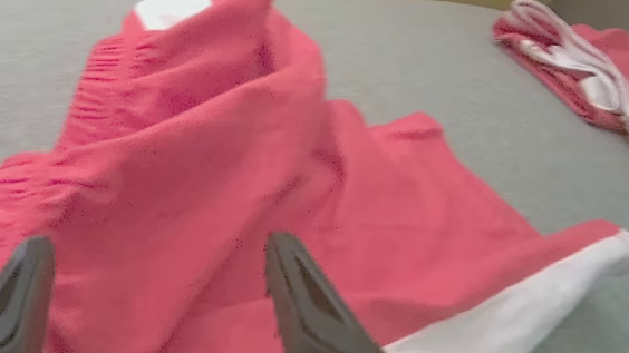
<question>Let me know the depth of the spot at (x=69, y=39).</question>
<answer>approx. 303 mm</answer>
<question>What's farther from the viewpoint: the spot at (x=95, y=138) or the spot at (x=335, y=5)?</question>
<answer>the spot at (x=335, y=5)</answer>
<question>Tell me how far into the scene the spot at (x=316, y=64) sits, measured from the camera.</question>
<answer>approx. 254 mm</answer>
<question>If you measured from the camera, would the spot at (x=25, y=55) or the spot at (x=230, y=228) be closer?</question>
<answer>the spot at (x=230, y=228)</answer>
<question>Find the distance between the spot at (x=432, y=215) and the camera.</question>
<answer>approx. 281 mm</answer>
